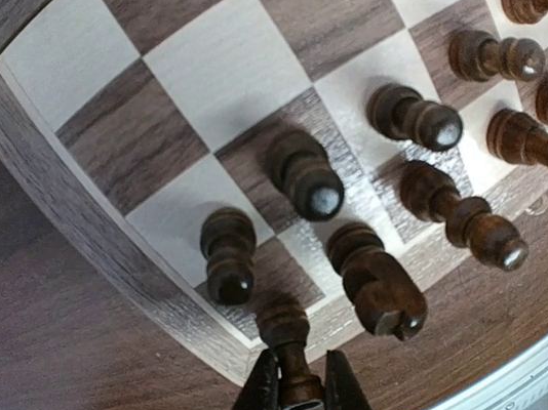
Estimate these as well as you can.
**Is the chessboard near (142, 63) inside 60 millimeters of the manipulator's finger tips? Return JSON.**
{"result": false}

